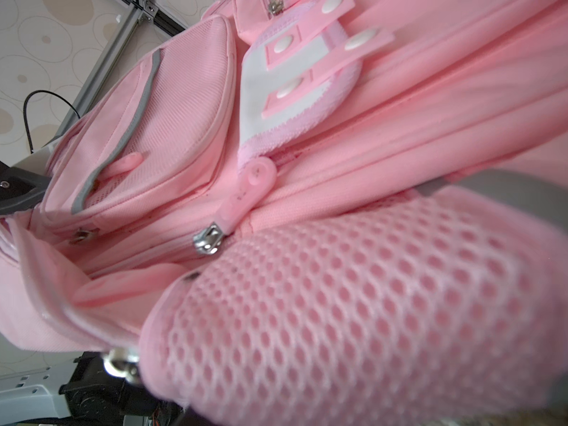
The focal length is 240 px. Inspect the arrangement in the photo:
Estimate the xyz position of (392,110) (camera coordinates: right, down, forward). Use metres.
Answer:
(0.041, -0.036, 0.091)

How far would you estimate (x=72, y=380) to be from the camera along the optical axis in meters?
0.348

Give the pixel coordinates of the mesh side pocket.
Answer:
(362, 313)

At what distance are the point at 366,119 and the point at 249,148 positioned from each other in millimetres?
48

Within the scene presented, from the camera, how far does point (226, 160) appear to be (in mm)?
129

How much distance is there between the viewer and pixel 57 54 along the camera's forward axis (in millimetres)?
603

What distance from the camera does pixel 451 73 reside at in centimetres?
8.3

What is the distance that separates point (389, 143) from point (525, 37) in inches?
1.98

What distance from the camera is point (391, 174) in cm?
7.4

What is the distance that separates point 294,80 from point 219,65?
3.32 inches

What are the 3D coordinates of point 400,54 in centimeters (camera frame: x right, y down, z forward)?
(4.2, -5.3, 8.6)

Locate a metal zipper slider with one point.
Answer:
[207, 241]

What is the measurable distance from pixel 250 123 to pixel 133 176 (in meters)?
0.079

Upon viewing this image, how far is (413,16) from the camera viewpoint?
0.309 ft

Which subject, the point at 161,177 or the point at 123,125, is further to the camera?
the point at 123,125

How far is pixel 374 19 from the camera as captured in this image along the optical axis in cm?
11.0

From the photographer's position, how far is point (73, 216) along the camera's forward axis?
13.2cm

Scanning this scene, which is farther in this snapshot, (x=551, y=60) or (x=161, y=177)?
(x=161, y=177)

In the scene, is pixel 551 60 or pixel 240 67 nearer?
pixel 551 60
